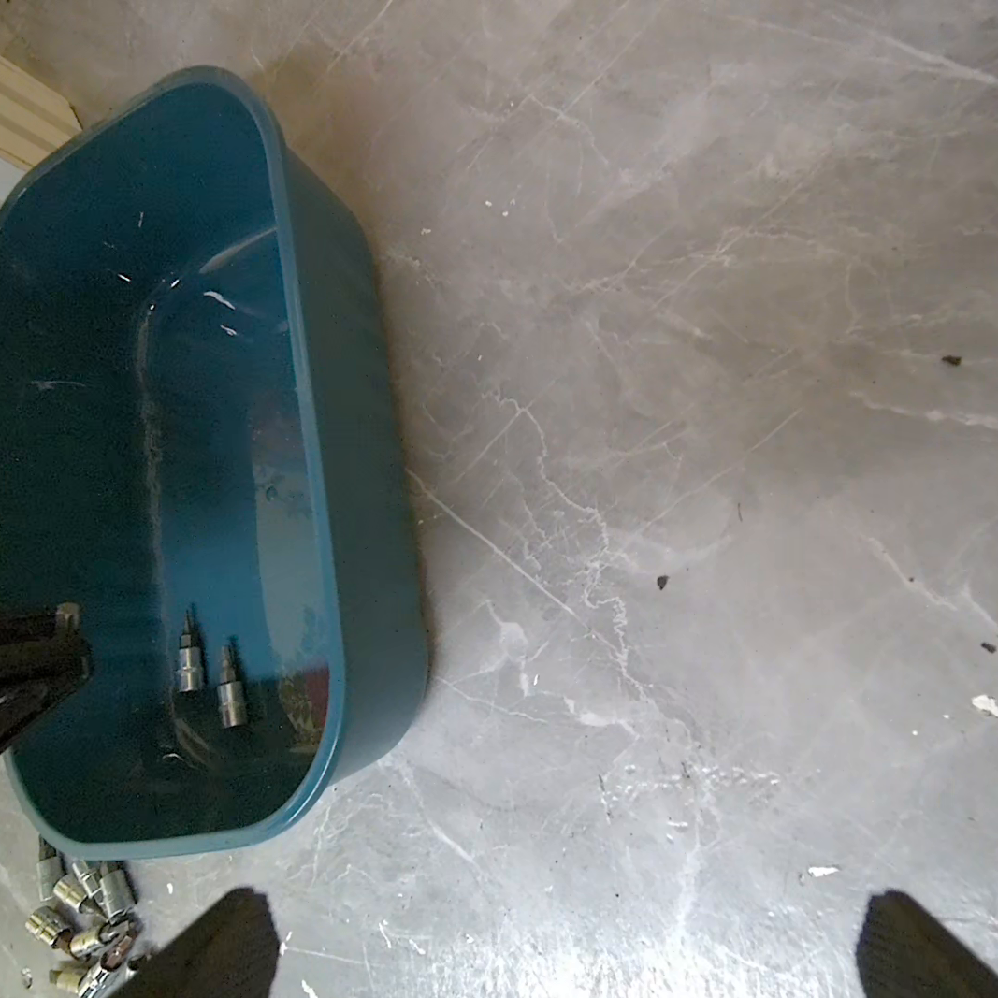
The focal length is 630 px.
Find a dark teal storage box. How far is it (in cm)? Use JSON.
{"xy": [190, 434], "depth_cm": 29.9}
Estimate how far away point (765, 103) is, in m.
0.215
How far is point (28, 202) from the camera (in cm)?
24.9
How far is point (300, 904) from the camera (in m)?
0.271
